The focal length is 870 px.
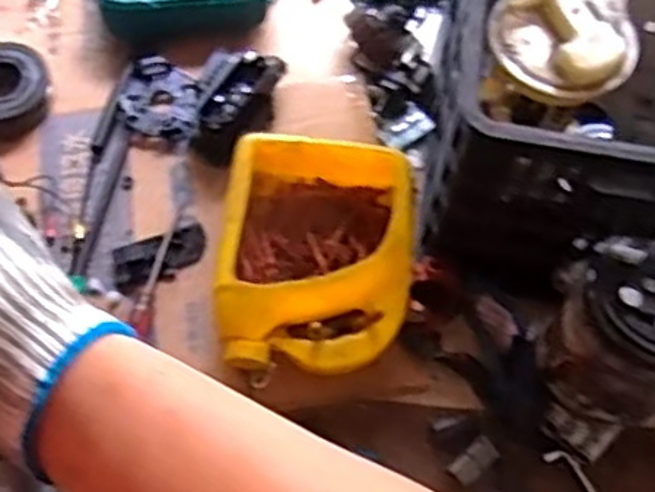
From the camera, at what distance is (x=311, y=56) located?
1.05 metres

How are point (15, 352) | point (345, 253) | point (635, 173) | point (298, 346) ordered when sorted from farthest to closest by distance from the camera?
point (345, 253) → point (298, 346) → point (635, 173) → point (15, 352)

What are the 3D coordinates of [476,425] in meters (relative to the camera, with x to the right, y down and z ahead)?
(0.138, 0.167, 0.822)

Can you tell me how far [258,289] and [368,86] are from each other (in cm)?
31.8

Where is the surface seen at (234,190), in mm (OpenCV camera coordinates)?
(-90, -54, 829)

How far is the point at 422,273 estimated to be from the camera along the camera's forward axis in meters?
0.87

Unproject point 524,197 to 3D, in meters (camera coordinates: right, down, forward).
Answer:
(0.173, -0.043, 0.770)

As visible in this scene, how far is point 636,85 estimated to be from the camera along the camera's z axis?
2.756ft

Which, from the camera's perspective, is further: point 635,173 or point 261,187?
point 261,187

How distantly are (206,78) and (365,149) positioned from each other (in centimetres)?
21.2

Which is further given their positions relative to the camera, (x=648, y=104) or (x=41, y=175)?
(x=41, y=175)

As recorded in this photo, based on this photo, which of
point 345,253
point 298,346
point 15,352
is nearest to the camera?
point 15,352

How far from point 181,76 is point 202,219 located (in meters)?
0.18

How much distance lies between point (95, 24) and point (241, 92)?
0.25 metres

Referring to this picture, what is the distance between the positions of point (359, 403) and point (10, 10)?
2.110 feet

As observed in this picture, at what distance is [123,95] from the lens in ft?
3.19

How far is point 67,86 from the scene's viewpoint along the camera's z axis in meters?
1.00

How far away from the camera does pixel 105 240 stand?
0.90 metres

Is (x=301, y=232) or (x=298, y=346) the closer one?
(x=298, y=346)

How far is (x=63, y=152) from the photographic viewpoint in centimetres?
94.9

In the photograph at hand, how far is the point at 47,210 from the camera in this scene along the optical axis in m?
0.92

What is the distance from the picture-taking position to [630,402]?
0.74 meters

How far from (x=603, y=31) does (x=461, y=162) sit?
0.16 metres
